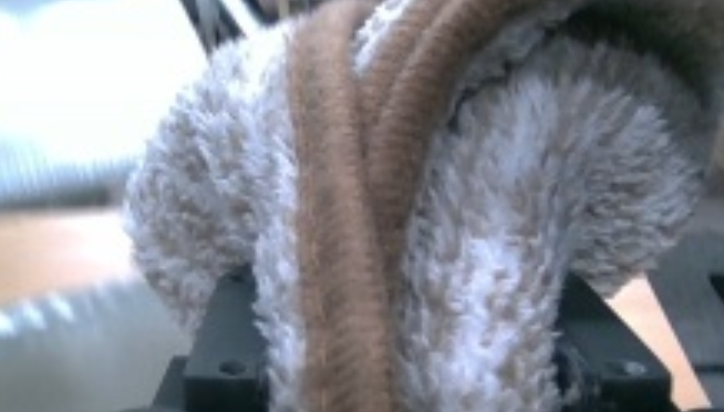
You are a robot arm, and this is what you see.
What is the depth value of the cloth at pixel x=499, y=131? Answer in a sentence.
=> The depth is 8.2 centimetres.
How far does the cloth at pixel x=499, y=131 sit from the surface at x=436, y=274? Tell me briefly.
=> About 1.8 centimetres, straight-line.
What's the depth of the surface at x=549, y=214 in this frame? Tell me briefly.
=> Somewhere near 8.1 centimetres.
